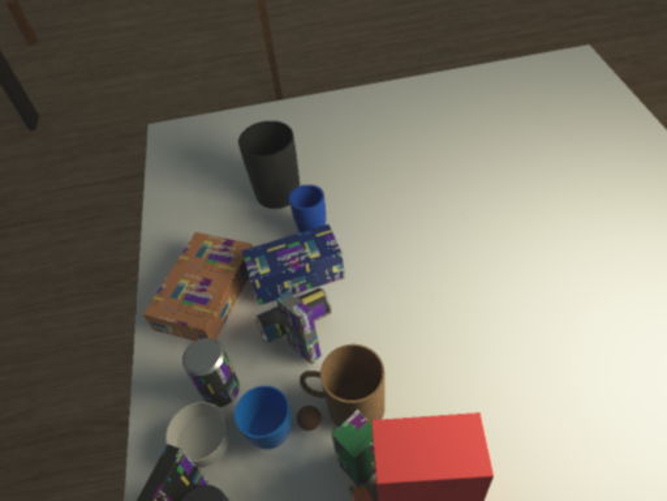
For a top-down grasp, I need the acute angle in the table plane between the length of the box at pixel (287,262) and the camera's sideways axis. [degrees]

18

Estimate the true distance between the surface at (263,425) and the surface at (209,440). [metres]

0.09

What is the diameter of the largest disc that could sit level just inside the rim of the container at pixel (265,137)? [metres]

0.11

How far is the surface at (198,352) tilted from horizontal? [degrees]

0

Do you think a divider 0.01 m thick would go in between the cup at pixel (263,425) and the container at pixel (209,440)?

Yes.

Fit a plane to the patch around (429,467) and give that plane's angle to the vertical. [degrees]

90

